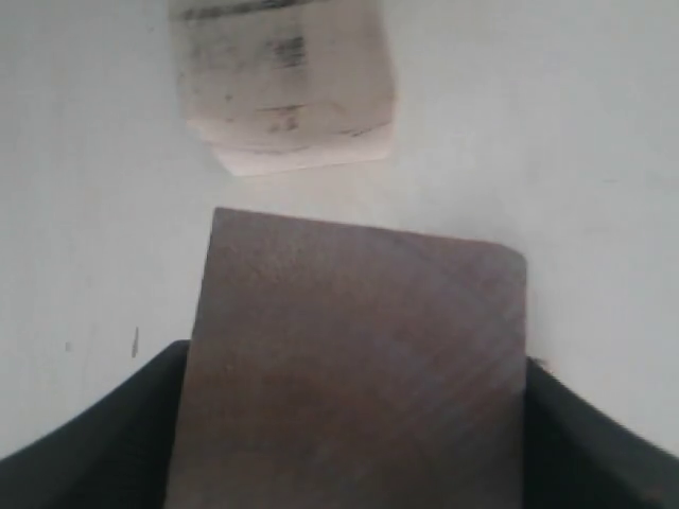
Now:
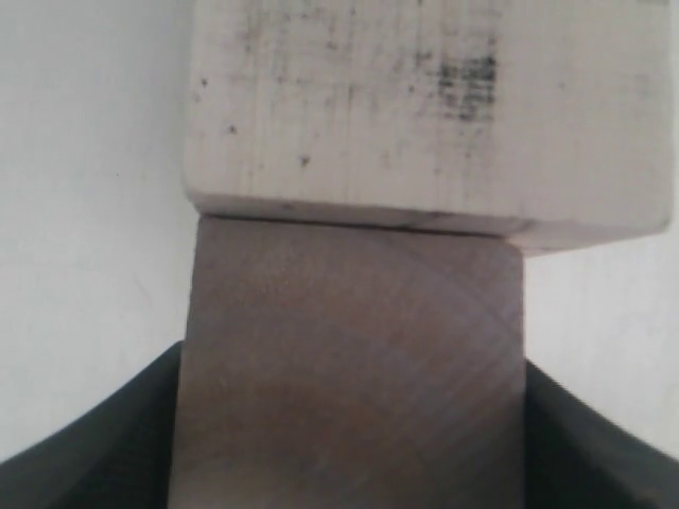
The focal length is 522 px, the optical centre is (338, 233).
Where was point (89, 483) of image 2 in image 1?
on the gripper
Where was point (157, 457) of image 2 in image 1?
on the gripper
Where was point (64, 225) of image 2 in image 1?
[166, 190]
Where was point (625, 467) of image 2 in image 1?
on the gripper
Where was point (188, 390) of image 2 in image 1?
moved
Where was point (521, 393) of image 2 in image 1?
on the gripper
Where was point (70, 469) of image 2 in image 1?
on the gripper
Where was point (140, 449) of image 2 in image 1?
on the gripper
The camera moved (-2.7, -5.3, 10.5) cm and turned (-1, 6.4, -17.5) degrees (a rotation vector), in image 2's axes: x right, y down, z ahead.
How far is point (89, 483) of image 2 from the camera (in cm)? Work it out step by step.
Match in image 1: it moves with the camera, so can't triangulate
Depth ≈ 6.6 cm
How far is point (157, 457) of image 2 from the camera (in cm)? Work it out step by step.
Match in image 1: it moves with the camera, so can't triangulate
Depth ≈ 9.0 cm
